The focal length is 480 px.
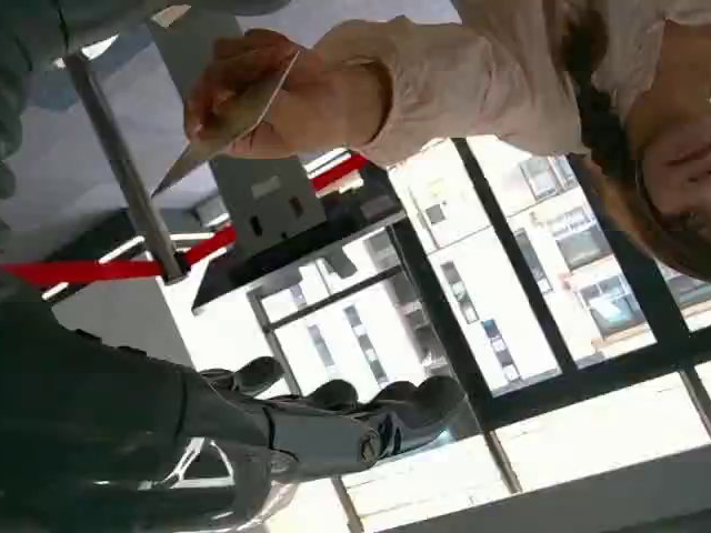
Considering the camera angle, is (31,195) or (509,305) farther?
(509,305)

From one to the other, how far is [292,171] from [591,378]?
2801 mm

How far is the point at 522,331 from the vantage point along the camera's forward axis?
3.342 m

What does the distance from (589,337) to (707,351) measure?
62.1 centimetres

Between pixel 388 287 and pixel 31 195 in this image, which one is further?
pixel 388 287

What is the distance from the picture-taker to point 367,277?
11.825 feet

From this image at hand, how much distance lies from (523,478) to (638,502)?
2.421 feet

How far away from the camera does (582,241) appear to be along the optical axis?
322.8 centimetres

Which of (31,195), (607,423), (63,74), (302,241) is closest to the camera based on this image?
(302,241)

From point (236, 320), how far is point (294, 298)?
0.500 meters

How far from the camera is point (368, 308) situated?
3.648 m

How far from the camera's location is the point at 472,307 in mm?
3430

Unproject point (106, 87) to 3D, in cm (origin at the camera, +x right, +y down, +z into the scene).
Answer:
(-98.4, -70.8, 184.7)

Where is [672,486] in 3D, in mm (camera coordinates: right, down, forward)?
(1740, 1214, 2685)

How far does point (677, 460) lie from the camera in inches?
105.72

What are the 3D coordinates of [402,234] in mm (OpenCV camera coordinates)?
(341, -231, 3550)

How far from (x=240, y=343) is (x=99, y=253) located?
45.01 inches

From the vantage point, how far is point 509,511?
2.966m

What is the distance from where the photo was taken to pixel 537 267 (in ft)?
10.850

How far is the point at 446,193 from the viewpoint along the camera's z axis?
3.472 m

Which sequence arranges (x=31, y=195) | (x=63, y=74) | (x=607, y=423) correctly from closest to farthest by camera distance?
(x=63, y=74), (x=31, y=195), (x=607, y=423)

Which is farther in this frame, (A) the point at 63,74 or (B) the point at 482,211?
(B) the point at 482,211

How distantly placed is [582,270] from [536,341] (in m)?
0.562
